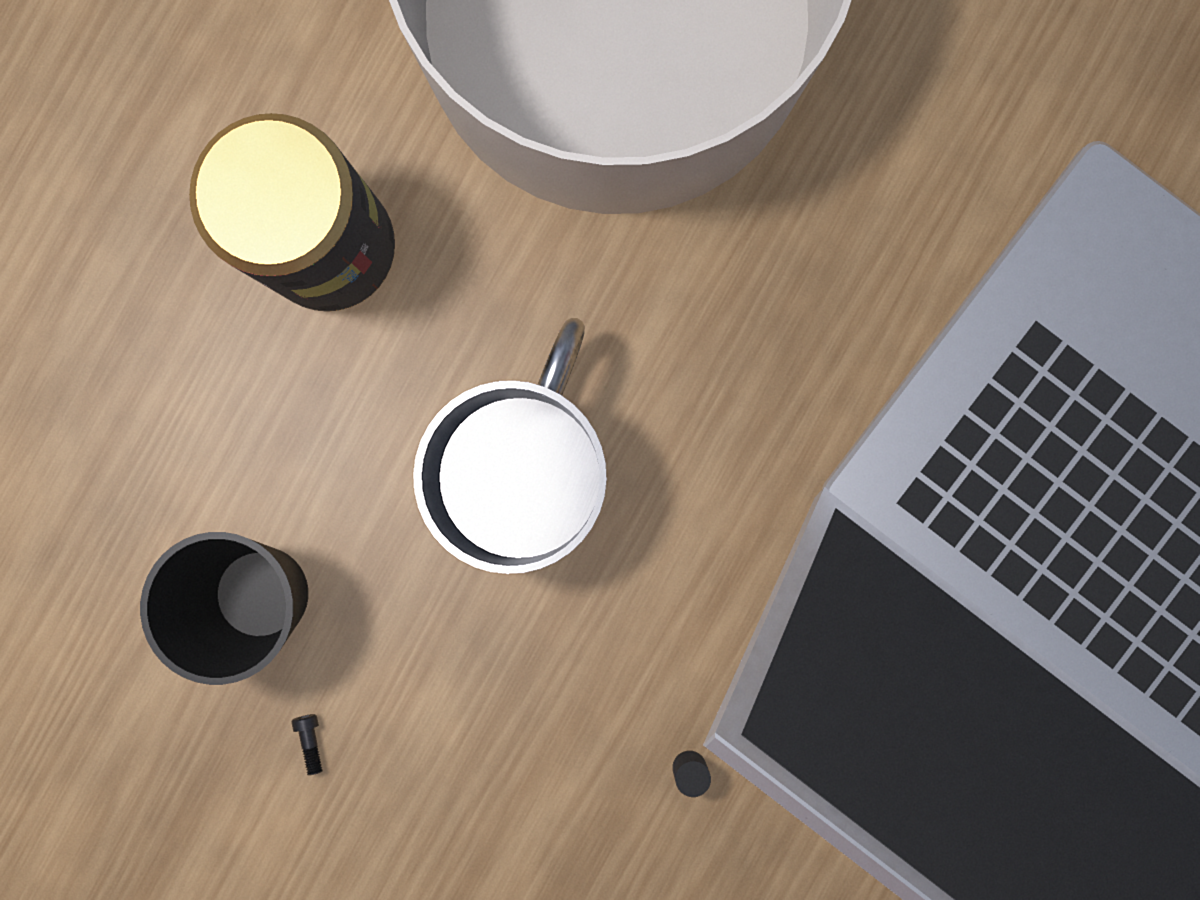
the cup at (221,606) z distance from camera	656 millimeters.
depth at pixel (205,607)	641 millimeters.
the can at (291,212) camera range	542 millimeters.
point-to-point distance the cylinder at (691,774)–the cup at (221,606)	240 millimeters.
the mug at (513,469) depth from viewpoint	658 millimeters.
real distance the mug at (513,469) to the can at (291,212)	176 millimeters.
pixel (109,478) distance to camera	662 millimeters.
